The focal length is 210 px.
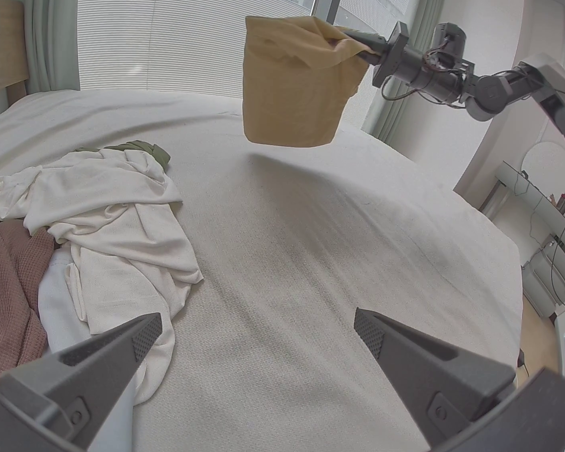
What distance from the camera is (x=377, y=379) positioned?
0.549 ft

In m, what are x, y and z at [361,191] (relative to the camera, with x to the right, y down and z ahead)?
(0.179, -0.076, 0.456)

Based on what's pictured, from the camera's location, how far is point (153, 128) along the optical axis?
0.395 metres

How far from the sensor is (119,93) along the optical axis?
0.599 metres

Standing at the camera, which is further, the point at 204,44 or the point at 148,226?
the point at 204,44

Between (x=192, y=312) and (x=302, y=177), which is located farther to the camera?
(x=302, y=177)

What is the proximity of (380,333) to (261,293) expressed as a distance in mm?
142

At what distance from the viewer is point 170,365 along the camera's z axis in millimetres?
128

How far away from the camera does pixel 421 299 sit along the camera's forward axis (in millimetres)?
267

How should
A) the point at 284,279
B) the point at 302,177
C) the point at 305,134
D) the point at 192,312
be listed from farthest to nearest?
the point at 302,177
the point at 305,134
the point at 284,279
the point at 192,312

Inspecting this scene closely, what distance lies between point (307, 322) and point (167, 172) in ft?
0.966

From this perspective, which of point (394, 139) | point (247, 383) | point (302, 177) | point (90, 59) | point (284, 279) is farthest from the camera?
point (394, 139)

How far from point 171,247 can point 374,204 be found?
397 millimetres

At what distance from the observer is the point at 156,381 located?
11.3 cm

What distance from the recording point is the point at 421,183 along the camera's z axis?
0.725m

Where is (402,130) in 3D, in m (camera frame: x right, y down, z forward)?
(1.149, -0.870, 1.709)

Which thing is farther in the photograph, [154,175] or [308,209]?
[308,209]

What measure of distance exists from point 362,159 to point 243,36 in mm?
969

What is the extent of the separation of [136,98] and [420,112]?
6.954ft

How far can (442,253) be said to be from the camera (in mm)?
377

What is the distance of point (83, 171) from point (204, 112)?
1.719ft

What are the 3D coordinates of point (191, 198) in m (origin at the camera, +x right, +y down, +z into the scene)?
(-0.126, -0.038, 0.267)

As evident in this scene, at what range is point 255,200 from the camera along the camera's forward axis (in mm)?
314
